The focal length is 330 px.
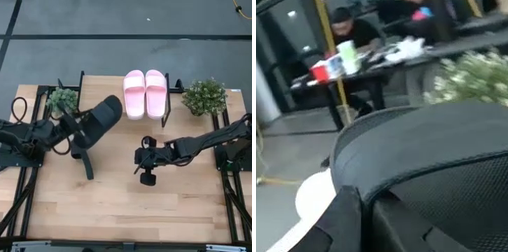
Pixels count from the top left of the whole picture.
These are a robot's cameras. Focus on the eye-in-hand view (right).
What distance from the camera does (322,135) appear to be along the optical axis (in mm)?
3891

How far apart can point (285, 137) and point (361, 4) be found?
1945 mm

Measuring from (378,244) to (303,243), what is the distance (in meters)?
0.023

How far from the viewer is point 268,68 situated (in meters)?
4.682

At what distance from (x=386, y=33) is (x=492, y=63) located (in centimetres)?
276.5

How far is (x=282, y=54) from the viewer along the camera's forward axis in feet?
14.815

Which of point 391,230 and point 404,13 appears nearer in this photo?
point 391,230

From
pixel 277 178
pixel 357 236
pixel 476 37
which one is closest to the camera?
pixel 357 236

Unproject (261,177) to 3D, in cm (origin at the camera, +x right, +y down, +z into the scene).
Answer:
(-125.7, 53.2, 328.7)

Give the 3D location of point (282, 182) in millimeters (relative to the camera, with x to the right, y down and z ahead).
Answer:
(-942, 533, 3021)

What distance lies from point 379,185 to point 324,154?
329.3 cm

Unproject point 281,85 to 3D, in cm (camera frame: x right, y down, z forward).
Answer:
(-149.8, -60.4, 475.8)

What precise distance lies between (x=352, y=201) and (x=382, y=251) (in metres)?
0.016

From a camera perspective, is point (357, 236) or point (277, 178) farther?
point (277, 178)

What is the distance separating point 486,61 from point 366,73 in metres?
1.907

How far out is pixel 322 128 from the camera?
4.146m

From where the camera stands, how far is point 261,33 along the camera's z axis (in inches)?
176.82

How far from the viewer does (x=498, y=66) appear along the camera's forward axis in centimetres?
58.5

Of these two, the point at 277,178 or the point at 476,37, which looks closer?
the point at 476,37

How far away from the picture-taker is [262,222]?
2455 mm

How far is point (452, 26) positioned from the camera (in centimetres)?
116.3

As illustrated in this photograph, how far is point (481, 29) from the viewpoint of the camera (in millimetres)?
1121

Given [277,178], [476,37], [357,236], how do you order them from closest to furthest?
[357,236], [476,37], [277,178]
